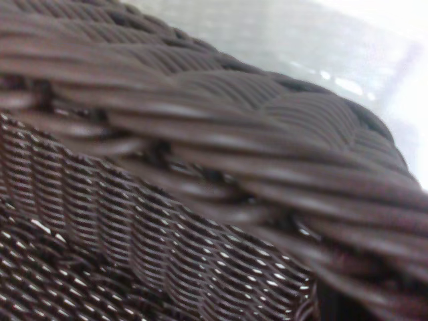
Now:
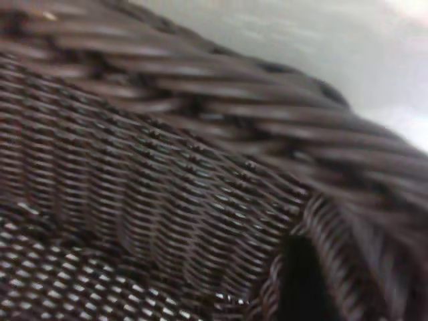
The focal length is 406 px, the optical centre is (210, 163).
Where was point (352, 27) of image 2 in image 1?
[302, 26]
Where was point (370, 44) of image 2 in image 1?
[319, 37]
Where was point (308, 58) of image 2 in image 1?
[272, 58]
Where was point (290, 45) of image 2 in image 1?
[256, 50]
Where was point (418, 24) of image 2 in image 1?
[354, 14]
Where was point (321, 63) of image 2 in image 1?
[283, 60]
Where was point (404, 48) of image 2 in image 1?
[347, 36]
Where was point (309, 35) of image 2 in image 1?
[270, 39]
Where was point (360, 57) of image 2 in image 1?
[313, 49]
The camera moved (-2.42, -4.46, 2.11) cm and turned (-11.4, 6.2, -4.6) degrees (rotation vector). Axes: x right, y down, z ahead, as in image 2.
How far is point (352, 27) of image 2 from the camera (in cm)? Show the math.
Same point in image 1: (302, 26)
Lens distortion: small
Without the rotation = (302, 26) rotated by (11.4, -6.2, 4.6) degrees = (278, -61)
Disparity in y = -61 − 27 = -88 px
Pixels from centre = -61 − 163 = -224 px
Depth = (focal length × move down − pixels from centre × move ahead) ÷ disparity = (406 × (-4.46) − (-224) × 2.11) ÷ (-88) = (-1810.76 − (-472.64)) ÷ (-88) = -1338.12 ÷ (-88) = 15.2 cm
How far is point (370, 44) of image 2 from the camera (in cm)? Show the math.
Same point in image 1: (319, 37)
Lens distortion: small
Without the rotation = (319, 37) rotated by (11.4, -6.2, 4.6) degrees = (294, -46)
Disparity in y = -46 − 44 = -90 px
Pixels from centre = -46 − 163 = -209 px
Depth = (focal length × move down − pixels from centre × move ahead) ÷ disparity = (406 × (-4.46) − (-209) × 2.11) ÷ (-90) = (-1810.76 − (-440.99)) ÷ (-90) = -1369.77 ÷ (-90) = 15.2 cm
